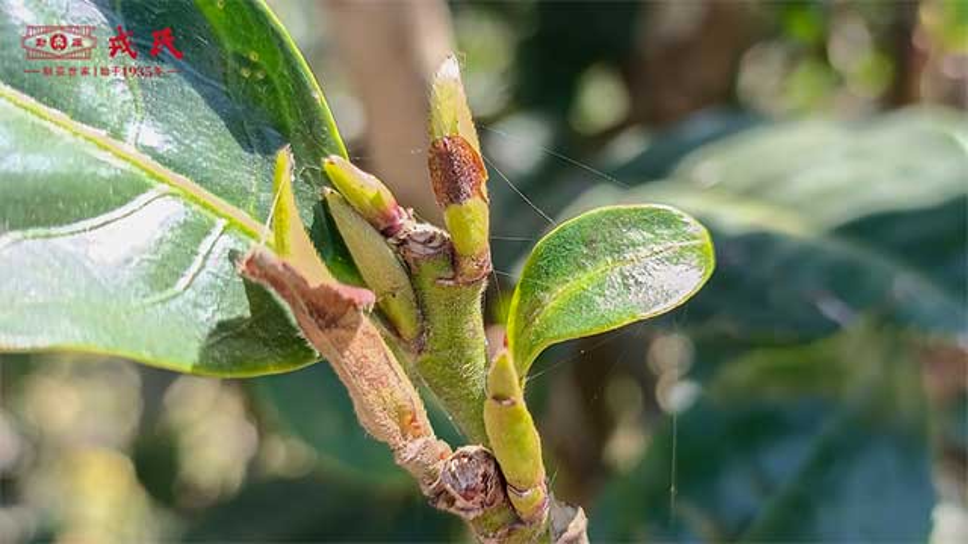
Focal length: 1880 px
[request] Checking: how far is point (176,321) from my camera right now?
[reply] 16.7 centimetres
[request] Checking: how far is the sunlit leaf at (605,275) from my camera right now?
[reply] 17.3 centimetres
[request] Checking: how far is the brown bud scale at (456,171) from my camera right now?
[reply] 15.9 centimetres
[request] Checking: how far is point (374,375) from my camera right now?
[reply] 15.6 centimetres
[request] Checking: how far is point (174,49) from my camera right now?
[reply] 17.8 centimetres
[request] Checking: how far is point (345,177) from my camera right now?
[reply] 16.6 centimetres
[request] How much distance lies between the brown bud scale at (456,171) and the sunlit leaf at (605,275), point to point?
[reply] 2.1 centimetres
